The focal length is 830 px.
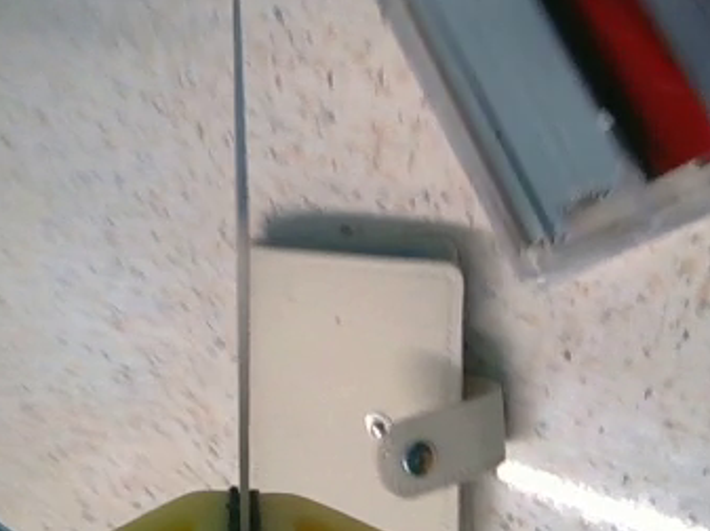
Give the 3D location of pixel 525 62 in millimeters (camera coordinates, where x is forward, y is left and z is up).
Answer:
(175, -35, 42)

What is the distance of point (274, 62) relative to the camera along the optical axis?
0.272 m

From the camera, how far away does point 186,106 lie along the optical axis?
0.294m

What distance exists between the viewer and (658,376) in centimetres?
23.0

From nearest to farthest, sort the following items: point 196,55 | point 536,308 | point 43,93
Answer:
point 536,308 < point 196,55 < point 43,93

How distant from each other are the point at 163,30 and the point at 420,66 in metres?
0.105

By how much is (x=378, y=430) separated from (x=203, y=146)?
117mm

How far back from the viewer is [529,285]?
24.2 cm

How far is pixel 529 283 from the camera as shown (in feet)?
0.795

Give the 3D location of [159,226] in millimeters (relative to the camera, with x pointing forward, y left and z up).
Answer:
(310, 75, 15)

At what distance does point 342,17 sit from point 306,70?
0.82 inches

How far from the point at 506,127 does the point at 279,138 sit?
11.4 cm

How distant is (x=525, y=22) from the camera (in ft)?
0.570

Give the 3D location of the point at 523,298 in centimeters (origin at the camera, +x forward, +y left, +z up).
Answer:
(24.4, -4.7, -0.9)

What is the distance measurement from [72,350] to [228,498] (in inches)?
11.08

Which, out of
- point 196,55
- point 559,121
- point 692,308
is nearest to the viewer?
point 559,121

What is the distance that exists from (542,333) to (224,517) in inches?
6.79

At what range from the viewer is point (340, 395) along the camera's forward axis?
0.260m

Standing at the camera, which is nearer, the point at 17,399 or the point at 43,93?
the point at 43,93

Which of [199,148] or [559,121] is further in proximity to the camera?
[199,148]

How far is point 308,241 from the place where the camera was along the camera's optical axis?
27.7cm

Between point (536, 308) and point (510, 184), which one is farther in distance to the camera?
point (536, 308)

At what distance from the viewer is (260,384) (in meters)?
0.277
